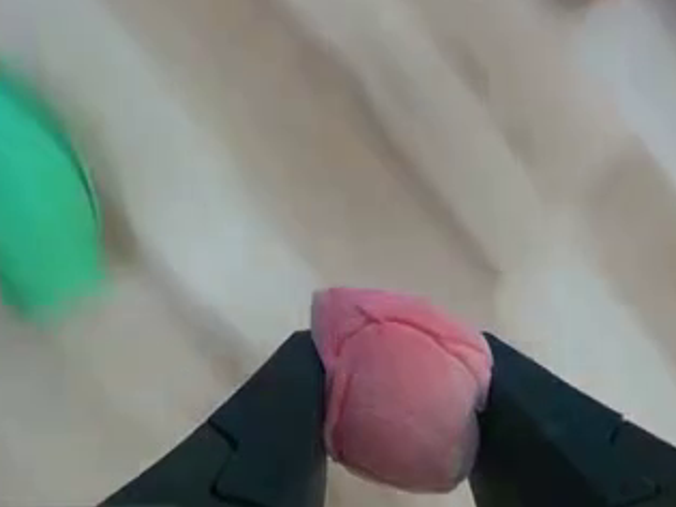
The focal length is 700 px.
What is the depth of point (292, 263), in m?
0.281
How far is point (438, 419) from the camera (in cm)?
9.2
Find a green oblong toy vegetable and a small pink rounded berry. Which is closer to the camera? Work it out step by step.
Green oblong toy vegetable: at (16, 183), depth ≈ 23.5 cm
Small pink rounded berry: at (398, 385), depth ≈ 9.2 cm
Compare the depths: 9.2 < 23.5
Closer: small pink rounded berry
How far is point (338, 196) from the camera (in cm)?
27.8
